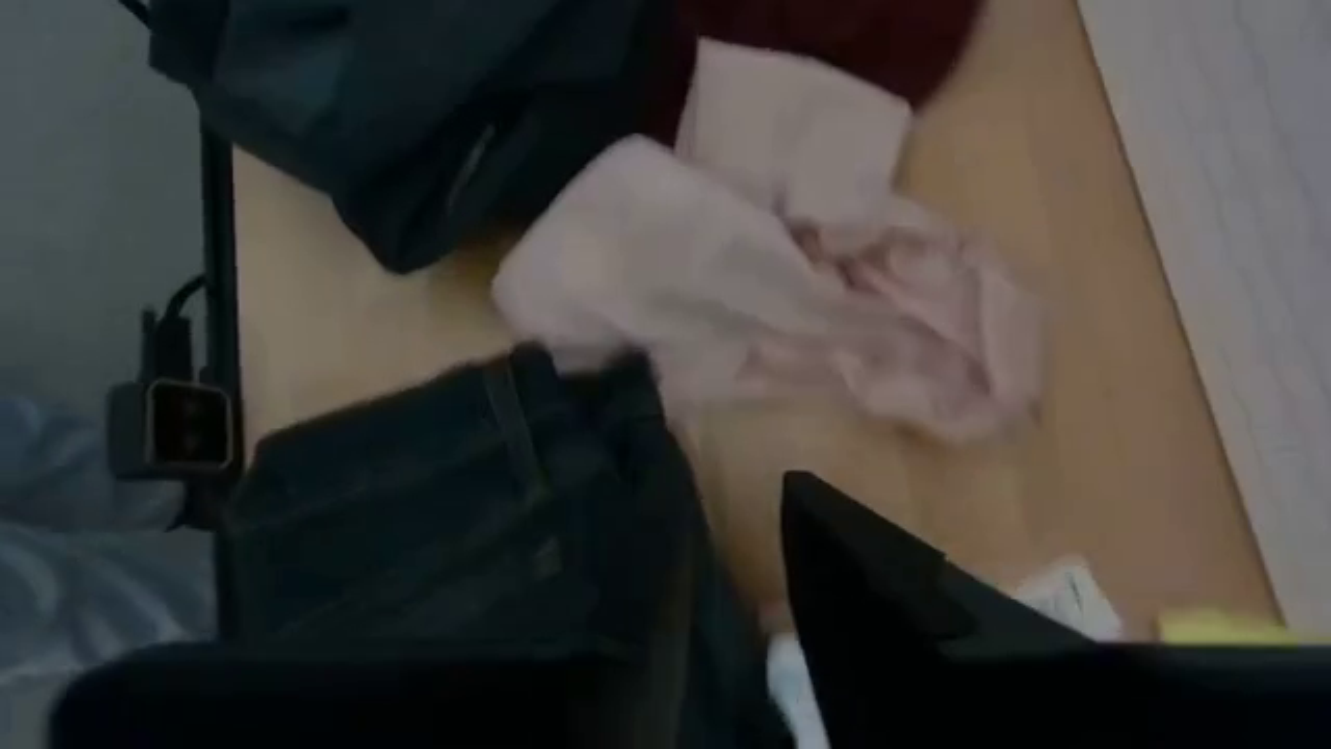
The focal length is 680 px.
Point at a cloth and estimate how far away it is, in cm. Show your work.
Position in the image: (770, 308)
Endpoints: (522, 241), (1039, 361)
Span in pixels = sqrt((1039 - 522)^2 + (361 - 241)^2) = 531 px
Actual span: about 24.1 cm
Depth = focal length * actual span / span in pixels = 680 * 24.1 / 531 = 30.9 cm
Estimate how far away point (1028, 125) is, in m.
0.306
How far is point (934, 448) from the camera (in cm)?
29.0
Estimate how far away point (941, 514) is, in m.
0.285
